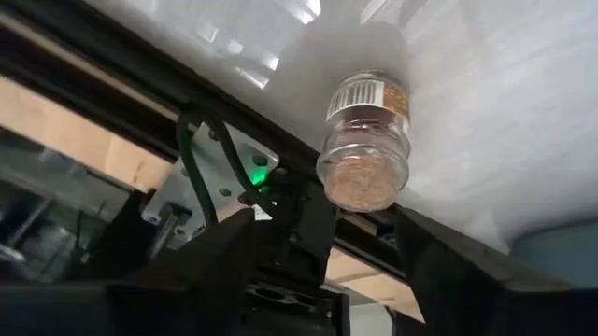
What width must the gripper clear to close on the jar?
3.5 centimetres
